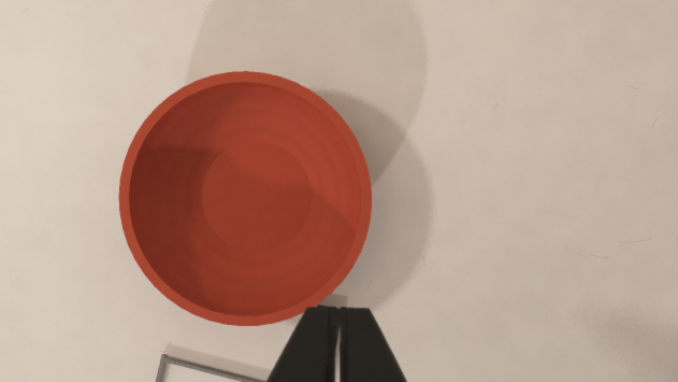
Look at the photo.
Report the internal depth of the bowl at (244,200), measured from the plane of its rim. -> ~2.6 cm.
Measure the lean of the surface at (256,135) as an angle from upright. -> ~65 deg.
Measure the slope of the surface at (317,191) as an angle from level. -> ~25 deg.
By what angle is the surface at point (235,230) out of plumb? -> ~90 deg.
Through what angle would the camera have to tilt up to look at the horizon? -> ~87 deg.
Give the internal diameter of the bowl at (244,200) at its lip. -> ~10.5 cm.
